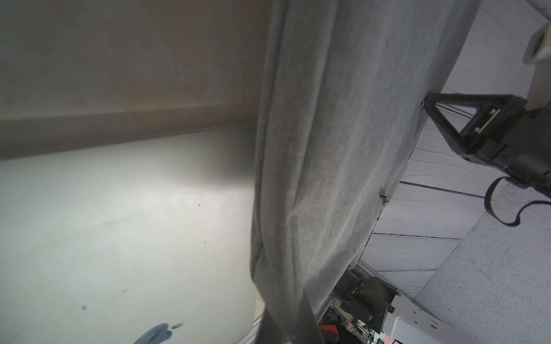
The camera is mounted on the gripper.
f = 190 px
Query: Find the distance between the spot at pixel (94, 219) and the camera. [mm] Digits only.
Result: 86
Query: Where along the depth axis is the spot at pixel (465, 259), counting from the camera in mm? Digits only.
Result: 565
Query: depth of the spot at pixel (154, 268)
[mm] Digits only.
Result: 121
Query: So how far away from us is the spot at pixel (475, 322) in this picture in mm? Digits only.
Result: 566
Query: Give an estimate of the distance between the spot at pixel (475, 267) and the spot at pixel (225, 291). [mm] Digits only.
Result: 722
